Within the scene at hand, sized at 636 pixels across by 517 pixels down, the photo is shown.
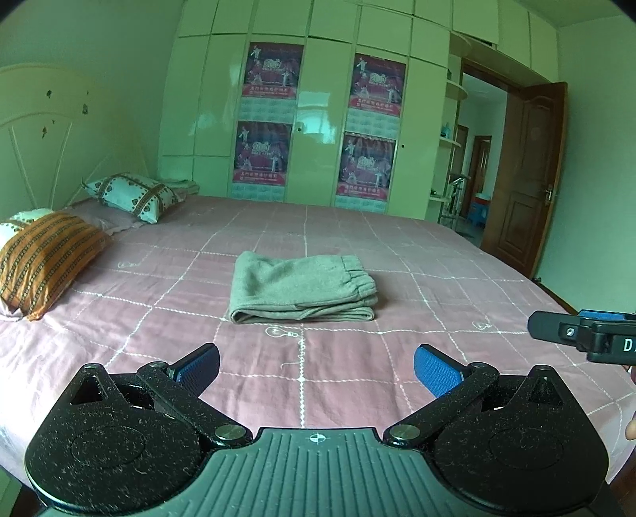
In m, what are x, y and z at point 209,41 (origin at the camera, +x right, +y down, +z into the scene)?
(-0.779, -1.681, 1.536)

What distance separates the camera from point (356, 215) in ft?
4.919

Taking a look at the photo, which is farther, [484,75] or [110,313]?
[484,75]

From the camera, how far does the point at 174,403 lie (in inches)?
2.79

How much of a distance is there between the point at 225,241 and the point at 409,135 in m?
1.699

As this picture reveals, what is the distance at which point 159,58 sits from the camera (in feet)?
4.634

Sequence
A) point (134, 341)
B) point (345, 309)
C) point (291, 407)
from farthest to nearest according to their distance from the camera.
point (345, 309)
point (134, 341)
point (291, 407)

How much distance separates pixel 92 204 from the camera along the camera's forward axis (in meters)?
0.974

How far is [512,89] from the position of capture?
2.248 meters

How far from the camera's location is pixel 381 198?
6.987 feet

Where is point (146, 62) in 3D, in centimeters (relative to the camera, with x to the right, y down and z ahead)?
(-107.9, -134.0, 127.2)

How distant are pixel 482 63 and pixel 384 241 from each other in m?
2.508

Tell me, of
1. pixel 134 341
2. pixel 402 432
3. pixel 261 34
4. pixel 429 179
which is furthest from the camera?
pixel 429 179

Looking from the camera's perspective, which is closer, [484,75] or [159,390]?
[159,390]

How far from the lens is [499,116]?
4.239 meters

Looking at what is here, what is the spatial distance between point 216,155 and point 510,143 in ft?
9.293

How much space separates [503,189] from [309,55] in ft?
7.657

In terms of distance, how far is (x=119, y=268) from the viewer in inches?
25.70

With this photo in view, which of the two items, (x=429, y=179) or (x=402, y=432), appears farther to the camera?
(x=429, y=179)

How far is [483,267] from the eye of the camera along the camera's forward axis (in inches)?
37.63

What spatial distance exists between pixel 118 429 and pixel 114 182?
1219 millimetres

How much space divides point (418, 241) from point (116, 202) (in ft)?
4.047

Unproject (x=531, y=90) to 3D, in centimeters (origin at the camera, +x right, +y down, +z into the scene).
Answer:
(211.6, -184.2, 195.9)
